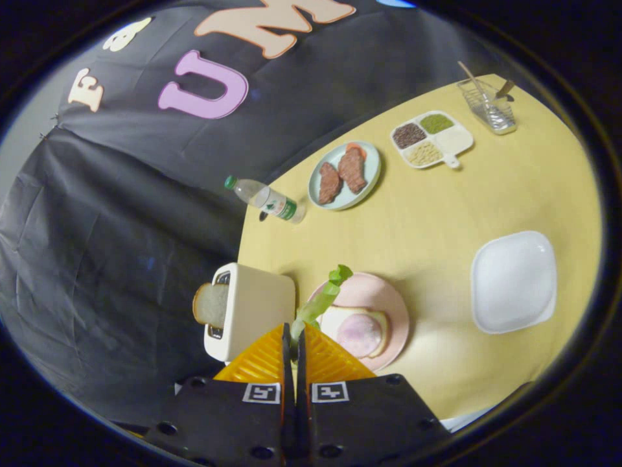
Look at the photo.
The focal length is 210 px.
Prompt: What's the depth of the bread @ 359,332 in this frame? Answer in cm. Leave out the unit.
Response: 29.9

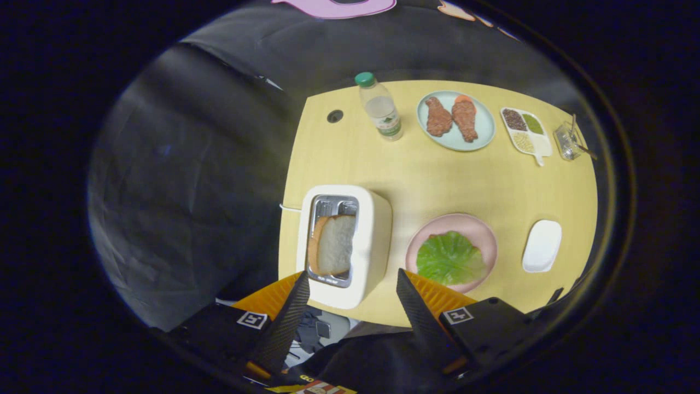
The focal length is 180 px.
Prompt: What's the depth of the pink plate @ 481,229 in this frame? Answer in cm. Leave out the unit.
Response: 30.5

